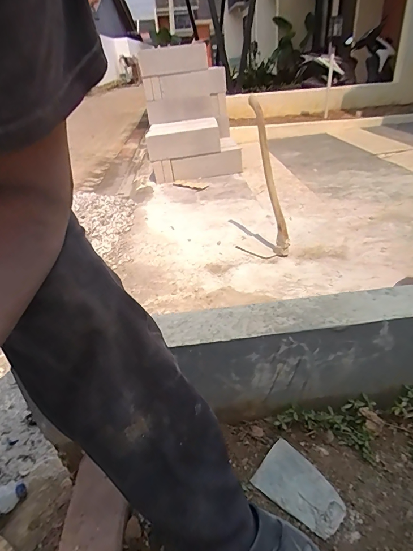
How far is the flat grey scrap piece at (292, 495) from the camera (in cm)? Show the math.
Edge pixels: (264, 458), (343, 521)
True span ≈ 17.6 cm
Span in pixels = √((343 - 264)² + (521 - 458)²) = 101 px
Focal length ≈ 350 px
Distance from the camera = focal length × true span / span in pixels = 350 × 17.6 / 101 = 61.0 cm
